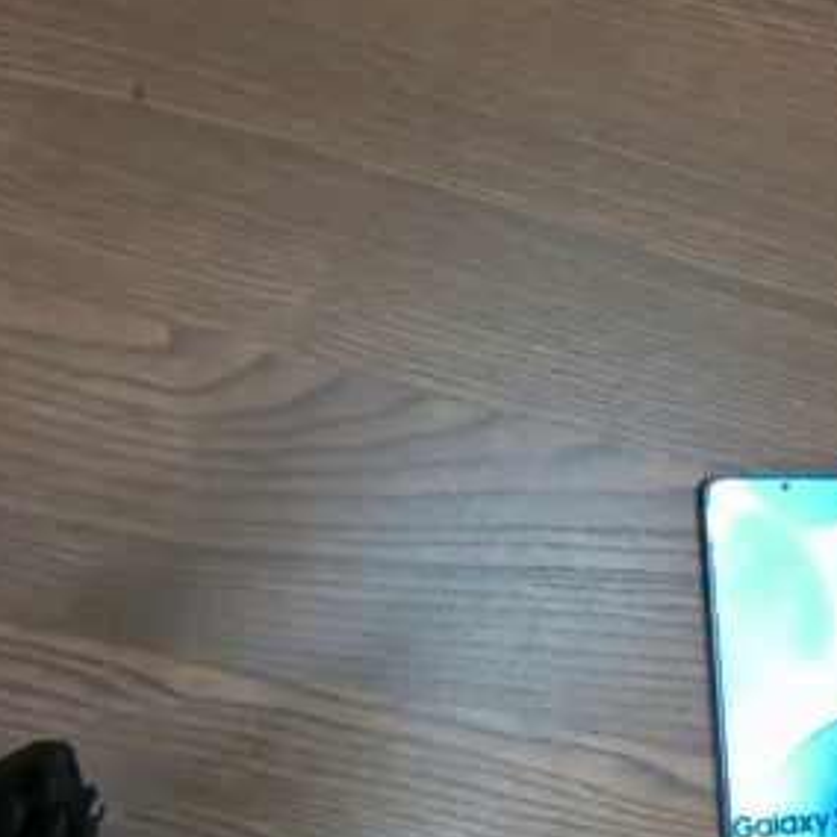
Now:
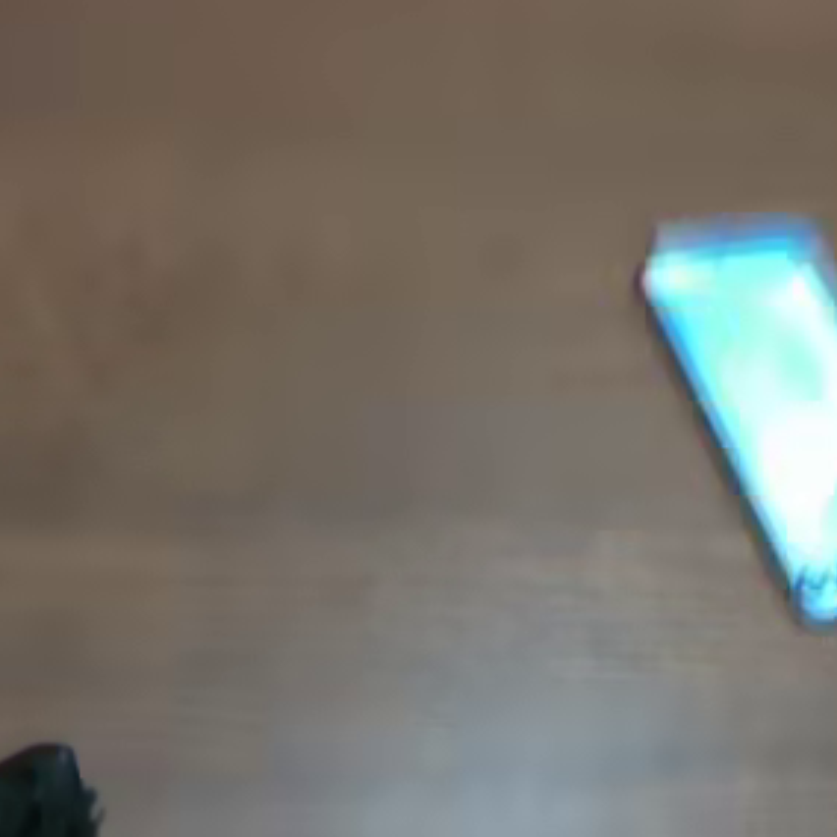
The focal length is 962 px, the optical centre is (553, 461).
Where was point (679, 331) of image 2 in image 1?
[720, 560]
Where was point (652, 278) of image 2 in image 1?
[715, 496]
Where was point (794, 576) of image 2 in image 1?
[732, 818]
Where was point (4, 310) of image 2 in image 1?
[141, 419]
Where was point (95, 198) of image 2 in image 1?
[237, 302]
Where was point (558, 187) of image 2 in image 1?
[664, 361]
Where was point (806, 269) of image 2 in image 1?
out of view
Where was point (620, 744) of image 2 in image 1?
out of view
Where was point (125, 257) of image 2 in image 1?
[253, 378]
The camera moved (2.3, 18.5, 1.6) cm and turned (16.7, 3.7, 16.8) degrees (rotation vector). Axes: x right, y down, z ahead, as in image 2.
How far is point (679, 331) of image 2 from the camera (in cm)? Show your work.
In image 1: (720, 560)
Lens distortion: small
With the camera's turn undone = (720, 560) rotated by (-16.7, -3.7, -16.8) degrees = (731, 805)
Disparity in y = 805 - 331 = 474 px
Pixels from centre = 805 - 461 = 344 px
Depth = (focal length * move down - pixels from centre * move ahead) / disparity = (962 * 18.5 - 344 * 1.6) / 474 = (17797 - 550.4) / 474 = 17246.6 / 474 = 36.4 cm
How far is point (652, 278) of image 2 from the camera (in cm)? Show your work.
In image 1: (715, 496)
Lens distortion: small
With the camera's turn undone = (715, 496) rotated by (-16.7, -3.7, -16.8) degrees = (704, 740)
Disparity in y = 740 - 278 = 462 px
Pixels from centre = 740 - 461 = 279 px
Depth = (focal length * move down - pixels from centre * move ahead) / disparity = (962 * 18.5 - 279 * 1.6) / 462 = (17797 - 446.4) / 462 = 17350.6 / 462 = 37.6 cm
